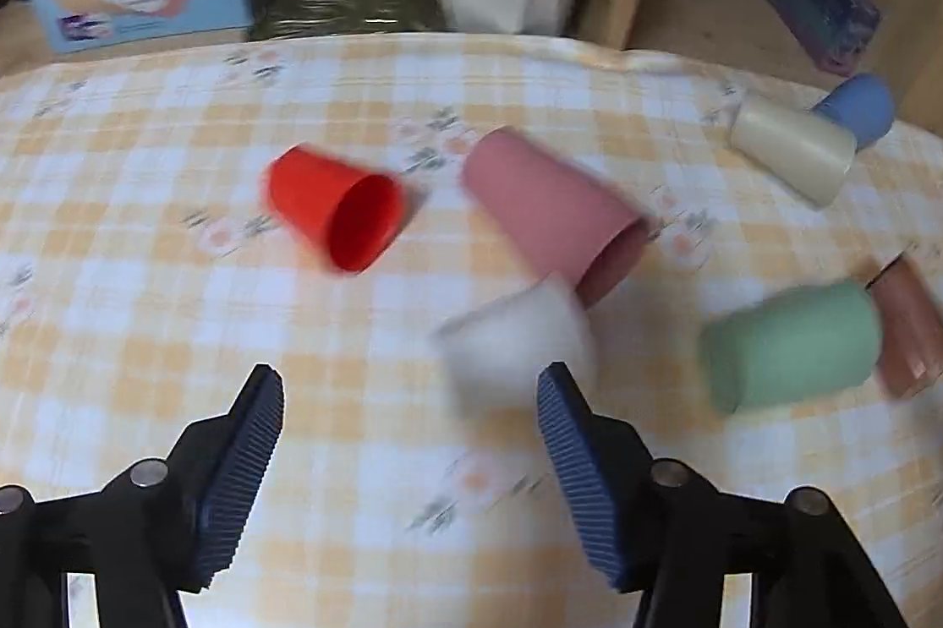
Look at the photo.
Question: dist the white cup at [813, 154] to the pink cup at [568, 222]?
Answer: About 9.5 inches apart.

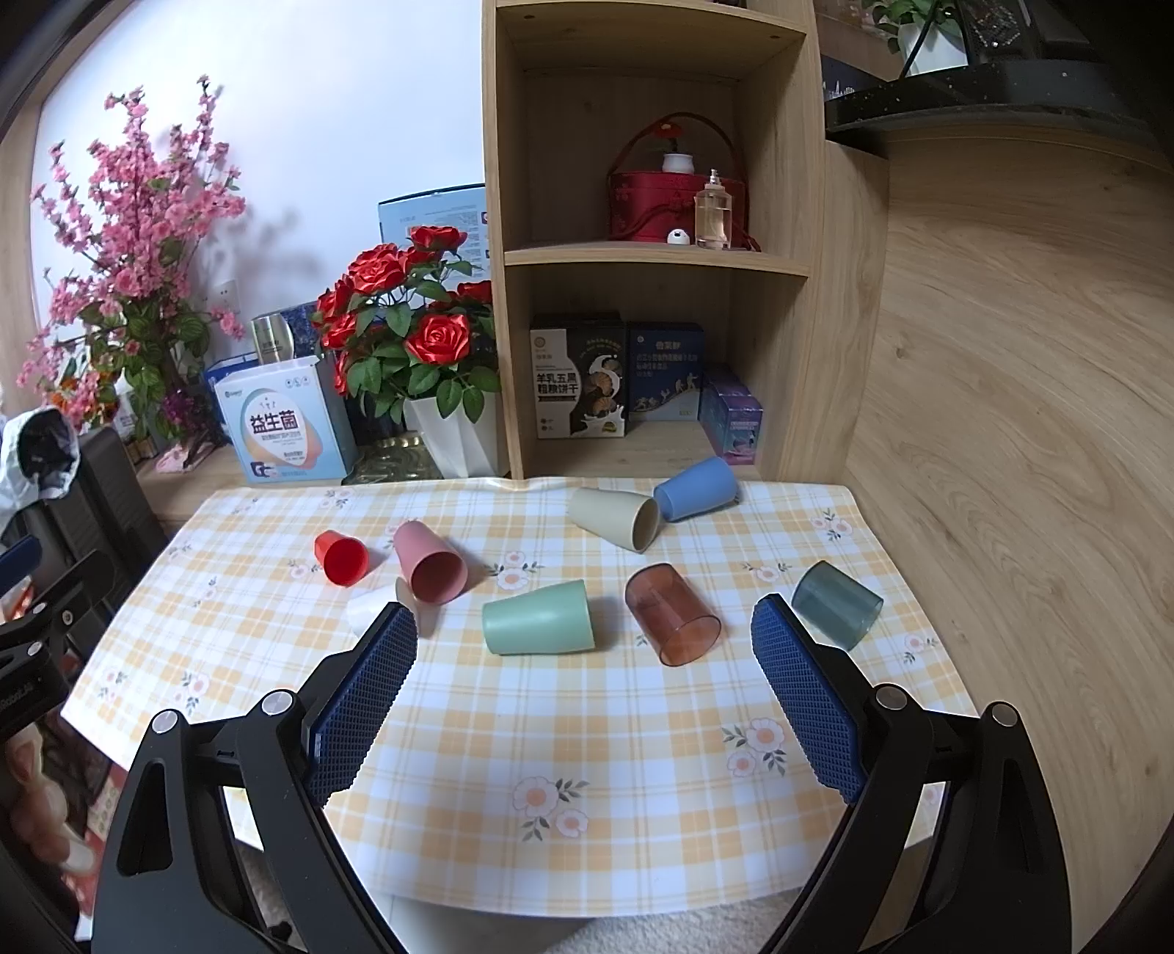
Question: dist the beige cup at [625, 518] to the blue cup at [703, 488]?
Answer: About 5.3 inches apart.

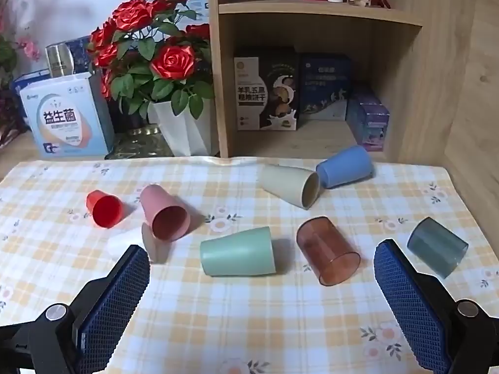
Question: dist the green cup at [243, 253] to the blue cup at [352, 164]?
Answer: About 12.2 inches apart.

